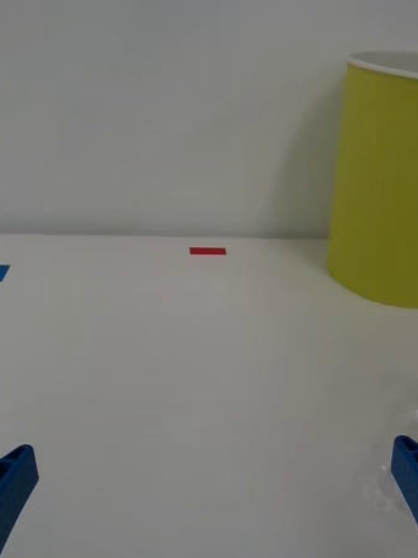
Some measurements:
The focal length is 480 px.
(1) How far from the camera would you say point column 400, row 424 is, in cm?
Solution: 36.9 cm
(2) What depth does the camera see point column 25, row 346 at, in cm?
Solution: 43.5 cm
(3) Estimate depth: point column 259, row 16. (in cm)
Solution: 53.0 cm
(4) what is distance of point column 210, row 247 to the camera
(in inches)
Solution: 24.6 in
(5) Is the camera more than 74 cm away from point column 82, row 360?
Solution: No
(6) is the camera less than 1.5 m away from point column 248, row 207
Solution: Yes
